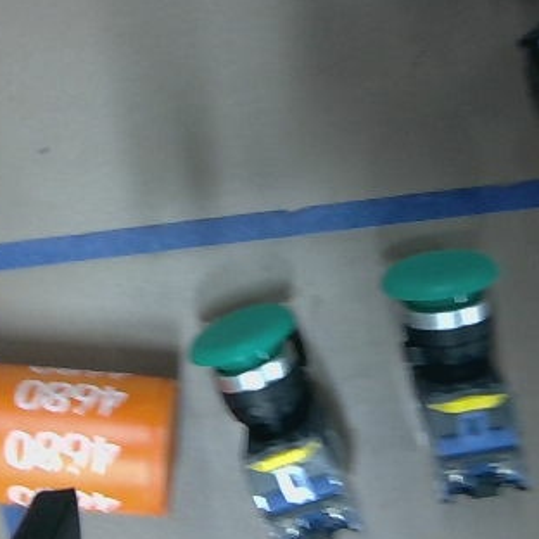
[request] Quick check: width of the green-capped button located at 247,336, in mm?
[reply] I'd estimate 36 mm.
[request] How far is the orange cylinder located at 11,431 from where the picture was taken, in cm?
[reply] Its depth is about 25.7 cm.
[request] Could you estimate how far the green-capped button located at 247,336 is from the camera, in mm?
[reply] Around 263 mm.
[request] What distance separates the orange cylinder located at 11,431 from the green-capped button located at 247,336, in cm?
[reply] It comes to 8.2 cm.
